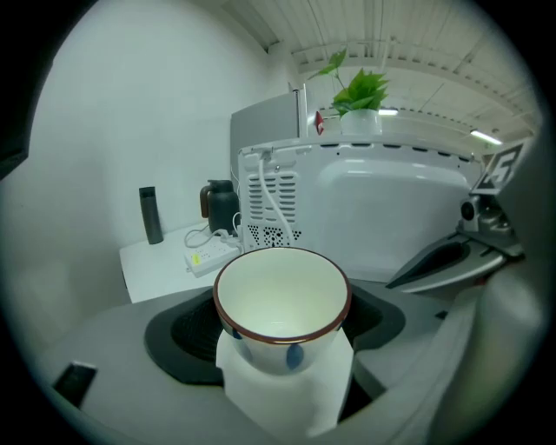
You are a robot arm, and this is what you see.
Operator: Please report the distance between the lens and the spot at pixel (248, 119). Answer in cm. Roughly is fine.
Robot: Approximately 71 cm.
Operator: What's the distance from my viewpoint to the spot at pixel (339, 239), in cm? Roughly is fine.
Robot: Its depth is about 18 cm.
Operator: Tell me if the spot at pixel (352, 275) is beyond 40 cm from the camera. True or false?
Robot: False
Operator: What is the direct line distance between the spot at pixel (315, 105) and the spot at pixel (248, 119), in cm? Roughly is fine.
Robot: approx 46 cm
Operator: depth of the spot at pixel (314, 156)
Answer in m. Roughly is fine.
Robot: The depth is 0.18 m.
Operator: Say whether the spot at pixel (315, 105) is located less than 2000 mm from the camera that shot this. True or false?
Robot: True
